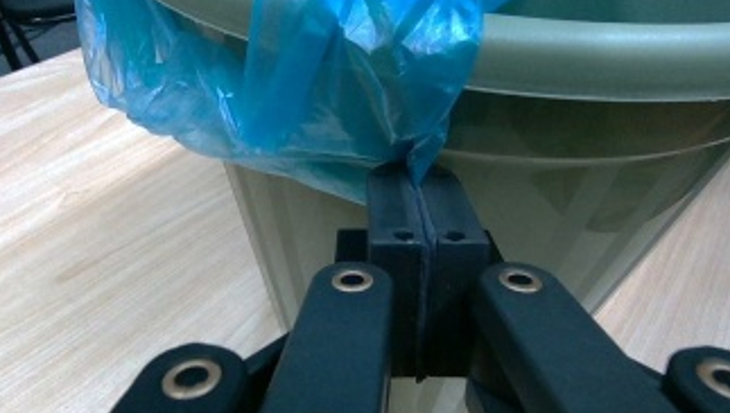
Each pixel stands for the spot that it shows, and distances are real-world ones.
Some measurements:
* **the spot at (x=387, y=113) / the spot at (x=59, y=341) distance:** 9.6 inches
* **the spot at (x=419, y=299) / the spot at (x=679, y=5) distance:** 7.3 inches
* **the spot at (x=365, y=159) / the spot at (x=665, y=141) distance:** 2.2 inches
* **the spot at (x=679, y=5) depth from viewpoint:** 7.5 inches
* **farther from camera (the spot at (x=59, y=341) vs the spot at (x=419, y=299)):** the spot at (x=59, y=341)
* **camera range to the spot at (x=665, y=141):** 3.6 inches
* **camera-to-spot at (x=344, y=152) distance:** 3.8 inches
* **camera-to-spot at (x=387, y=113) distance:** 3.3 inches
